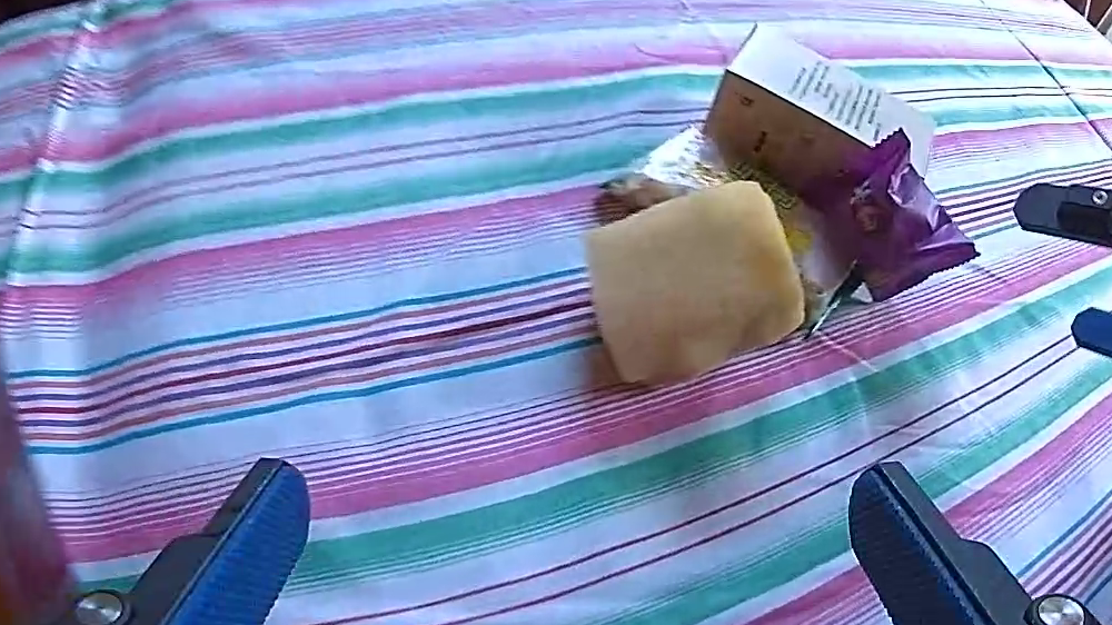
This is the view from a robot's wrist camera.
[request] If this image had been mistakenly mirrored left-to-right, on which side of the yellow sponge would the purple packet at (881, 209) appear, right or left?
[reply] left
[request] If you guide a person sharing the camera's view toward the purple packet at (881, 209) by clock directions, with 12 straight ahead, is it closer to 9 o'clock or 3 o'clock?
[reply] 3 o'clock
